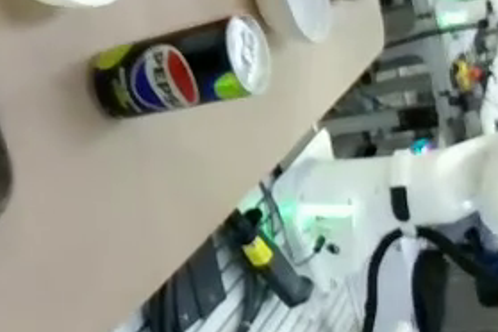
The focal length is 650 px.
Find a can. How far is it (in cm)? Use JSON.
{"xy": [216, 61], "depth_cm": 38.2}
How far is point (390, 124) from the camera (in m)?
2.538
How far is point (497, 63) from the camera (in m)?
2.230
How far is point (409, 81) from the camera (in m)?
2.513
